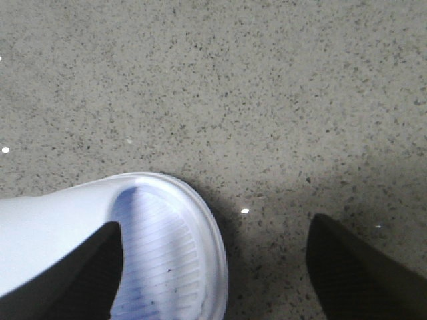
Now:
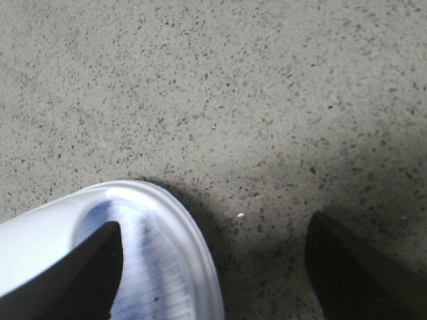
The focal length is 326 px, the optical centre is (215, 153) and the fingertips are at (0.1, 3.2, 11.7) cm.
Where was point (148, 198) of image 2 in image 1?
[172, 187]
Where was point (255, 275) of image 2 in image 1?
[253, 260]
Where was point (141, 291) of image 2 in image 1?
[156, 265]
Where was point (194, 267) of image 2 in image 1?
[207, 245]
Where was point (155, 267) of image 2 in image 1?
[171, 244]
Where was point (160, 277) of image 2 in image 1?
[175, 253]
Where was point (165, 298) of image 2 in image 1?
[178, 270]
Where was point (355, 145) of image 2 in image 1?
[345, 163]
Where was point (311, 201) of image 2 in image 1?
[305, 205]
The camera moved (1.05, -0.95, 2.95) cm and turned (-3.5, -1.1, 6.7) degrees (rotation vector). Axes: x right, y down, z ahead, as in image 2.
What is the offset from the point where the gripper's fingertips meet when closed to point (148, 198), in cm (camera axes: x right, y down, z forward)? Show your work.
In image 1: (172, 187)
Lens distortion: small
Without the rotation = (172, 187) rotated by (3.5, 1.1, -6.7) degrees = (182, 171)
Disparity in x = 182 - 148 = 34 px
Pixels from centre = 182 - 215 = -33 px
Depth = (focal length × move right - pixels from centre × move ahead) / disparity = (326 × 1.05 - (-33) × 2.95) / 34 = (342.3 - (-97.35)) / 34 = 439.65 / 34 = 12.9 cm
Right of the camera = (x - centre x) × depth / focal length = (148 - 215) × 12.9 / 326 = -2.7 cm
Down from the camera = (y - centre y) × depth / focal length = (198 - 153) × 12.9 / 326 = 1.8 cm
From the fingertips = (right, down, depth) - fingertips = (-2.7, 1.8, 12.9) - (0.1, 3.2, 11.7) = (-2.8, -1.4, 1.2) cm
Is that point where the fingertips would close? no
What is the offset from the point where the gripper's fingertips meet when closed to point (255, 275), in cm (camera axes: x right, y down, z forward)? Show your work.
In image 1: (253, 260)
Lens distortion: small
Without the rotation = (253, 260) rotated by (3.5, 1.1, -6.7) degrees = (270, 233)
Disparity in y = 233 - 275 = -42 px
Pixels from centre = 233 - 153 = 80 px
Depth = (focal length × move down - pixels from centre × move ahead) / disparity = (326 × (-0.95) - 80 × 2.95) / (-42) = (-309.7 - 236) / (-42) = -545.7 / (-42) = 13.0 cm
Right of the camera = (x - centre x) × depth / focal length = (255 - 215) × 13.0 / 326 = 1.6 cm
Down from the camera = (y - centre y) × depth / focal length = (275 - 153) × 13.0 / 326 = 4.9 cm
From the fingertips = (right, down, depth) - fingertips = (1.6, 4.9, 13.0) - (0.1, 3.2, 11.7) = (1.5, 1.7, 1.3) cm
Is that point where the fingertips would close? no
